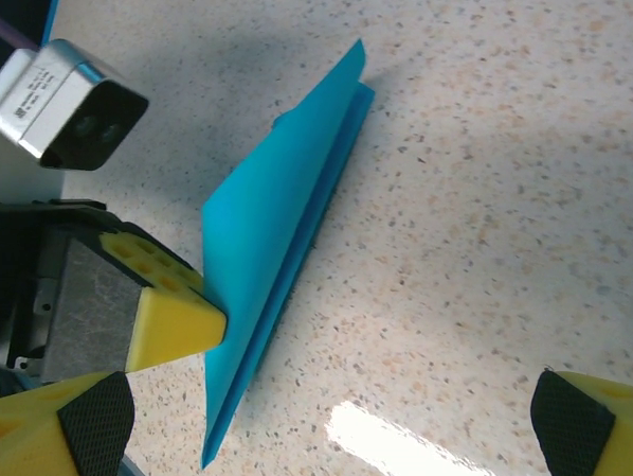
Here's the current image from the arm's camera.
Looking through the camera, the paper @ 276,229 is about 177mm away.
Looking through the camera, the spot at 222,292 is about 178mm away.
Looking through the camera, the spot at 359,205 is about 201mm away.
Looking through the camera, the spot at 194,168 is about 300mm away.
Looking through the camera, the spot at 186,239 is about 291mm away.
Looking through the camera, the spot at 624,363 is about 126mm away.
